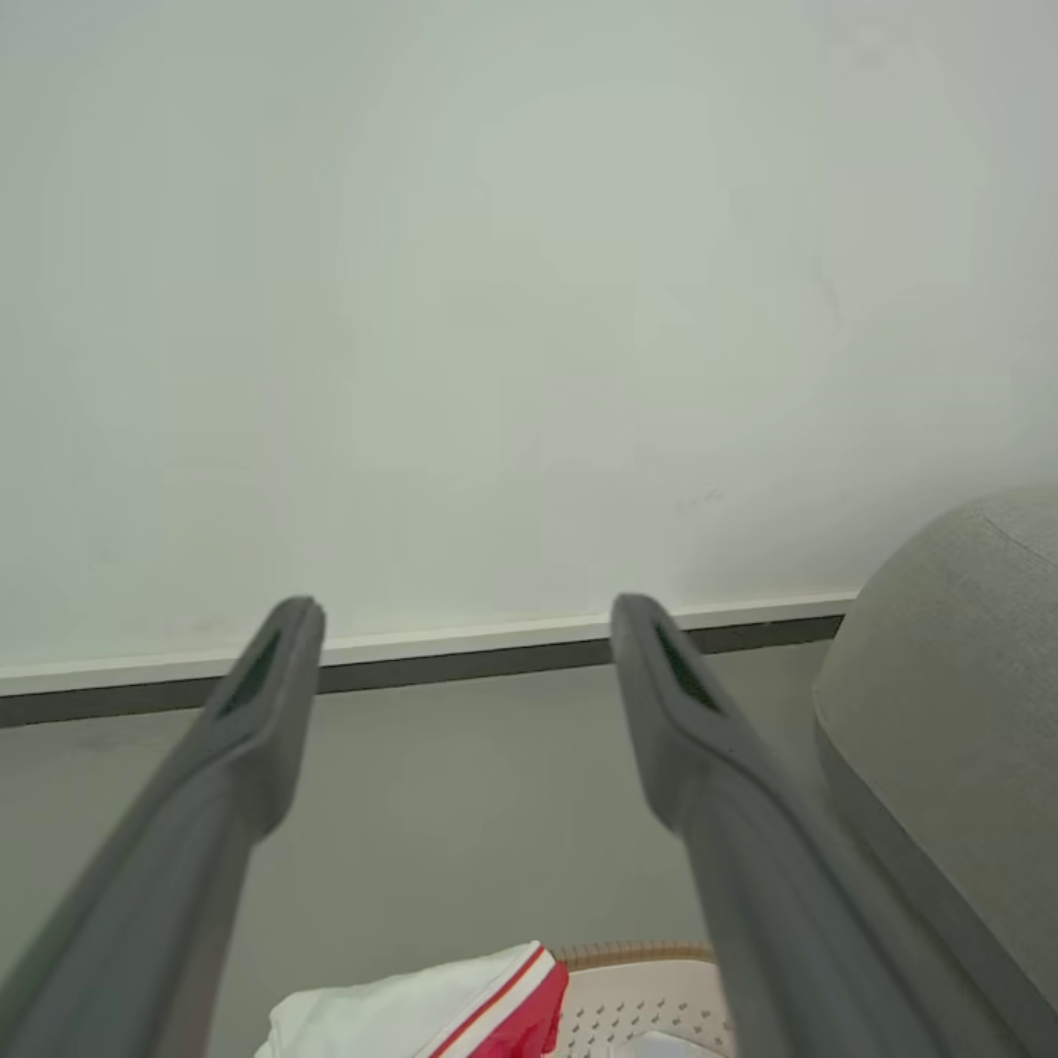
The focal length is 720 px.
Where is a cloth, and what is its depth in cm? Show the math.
Position in the image: (469, 1008)
Opposite edges: (284, 999), (562, 999)
Apparent size = 562 - 284 = 278 px
Physical size ≈ 14.5 cm
Depth = focal length × physical size / apparent size = 720 × 14.5 / 278 = 37.6 cm
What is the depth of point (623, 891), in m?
0.593
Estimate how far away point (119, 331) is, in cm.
52.3
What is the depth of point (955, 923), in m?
0.505
